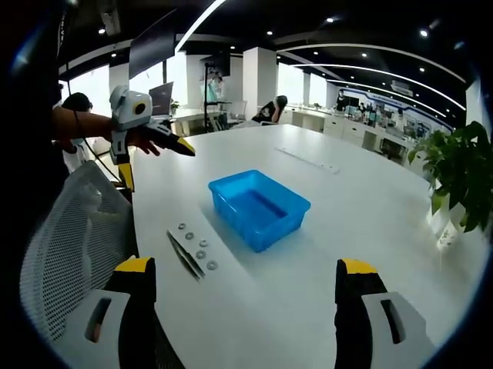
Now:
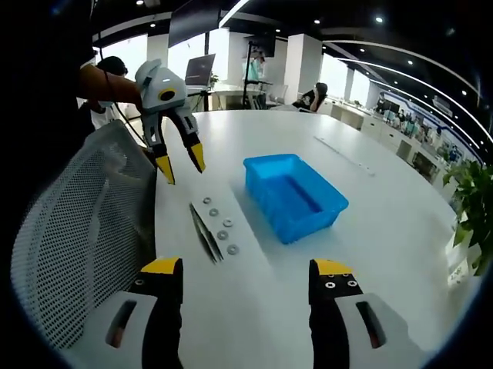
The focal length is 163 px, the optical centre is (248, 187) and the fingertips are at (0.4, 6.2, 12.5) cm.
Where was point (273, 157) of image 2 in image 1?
[236, 177]
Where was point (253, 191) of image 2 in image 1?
[220, 211]
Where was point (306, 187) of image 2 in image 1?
[270, 198]
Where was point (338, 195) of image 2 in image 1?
[300, 199]
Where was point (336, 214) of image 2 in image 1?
[301, 216]
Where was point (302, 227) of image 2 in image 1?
[270, 235]
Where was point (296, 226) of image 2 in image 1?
[262, 234]
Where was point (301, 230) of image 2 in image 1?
[269, 237]
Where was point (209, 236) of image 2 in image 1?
[189, 257]
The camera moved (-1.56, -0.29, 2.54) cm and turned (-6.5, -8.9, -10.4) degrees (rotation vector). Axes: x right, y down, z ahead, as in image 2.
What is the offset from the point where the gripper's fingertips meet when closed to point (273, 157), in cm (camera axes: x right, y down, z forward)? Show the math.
Match in image 1: (236, 177)
Lens distortion: small
Without the rotation = (236, 177) rotated by (6.5, 8.9, 10.4) degrees = (265, 159)
Shift in x = 265 − 273 = -8 px, too small to triangulate
Depth by eye ≈ 32.0 cm
Right of the camera ≈ 5.1 cm
Down from the camera ≈ -6.0 cm
Offset = (right, down, depth) − fingertips = (5.1, -6.0, 32.0) − (0.4, 6.2, 12.5) = (4.7, -12.2, 19.5) cm
Is that point where the fingertips would close? no
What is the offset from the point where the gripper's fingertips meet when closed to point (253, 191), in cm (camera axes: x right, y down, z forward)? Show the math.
Match in image 1: (220, 211)
Lens distortion: small
Without the rotation = (220, 211) rotated by (6.5, 8.9, 10.4) degrees = (244, 189)
Shift in x = 244 − 253 = -9 px, too small to triangulate
Depth by eye ≈ 29.2 cm
Right of the camera = (x − centre x) × depth ÷ focal length = (253 − 248) × 29.2 ÷ 163 = 0.9 cm
Down from the camera = (y − centre y) × depth ÷ focal length = (191 − 187) × 29.2 ÷ 163 = 0.7 cm
Offset = (right, down, depth) − fingertips = (0.9, 0.7, 29.2) − (0.4, 6.2, 12.5) = (0.5, -5.5, 16.7) cm
Is that point where the fingertips would close? no
